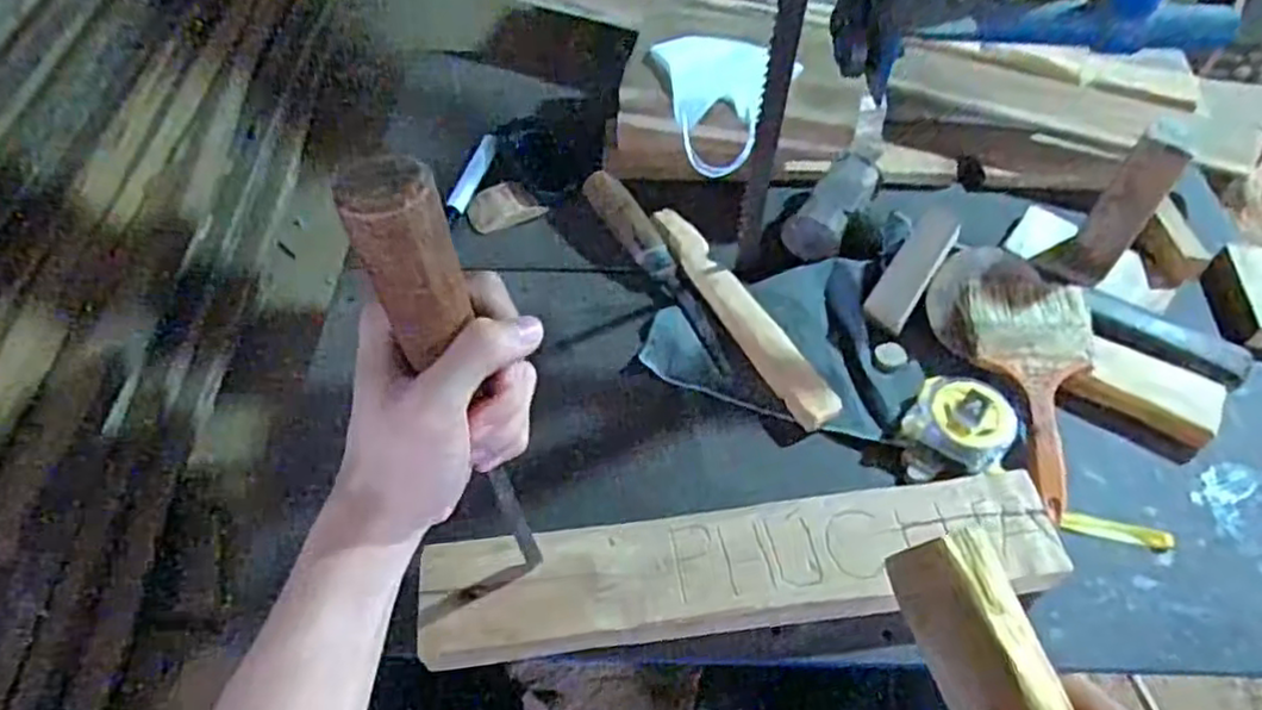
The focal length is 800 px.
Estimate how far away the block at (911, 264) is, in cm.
63.1
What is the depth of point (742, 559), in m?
0.47
